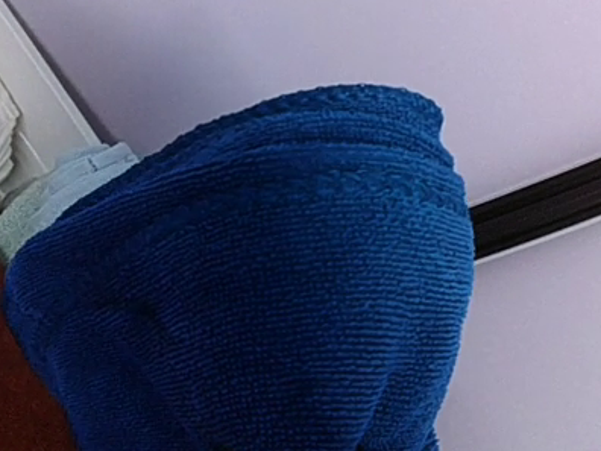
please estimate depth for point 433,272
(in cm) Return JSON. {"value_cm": 8.5}
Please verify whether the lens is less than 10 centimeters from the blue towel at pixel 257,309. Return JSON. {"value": true}
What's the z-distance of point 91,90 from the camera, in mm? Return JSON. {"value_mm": 314}
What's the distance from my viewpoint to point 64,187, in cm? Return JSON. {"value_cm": 21.1}
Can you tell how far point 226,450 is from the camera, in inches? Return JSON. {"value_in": 3.1}
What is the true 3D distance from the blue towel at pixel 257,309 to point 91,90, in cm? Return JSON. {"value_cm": 28.6}
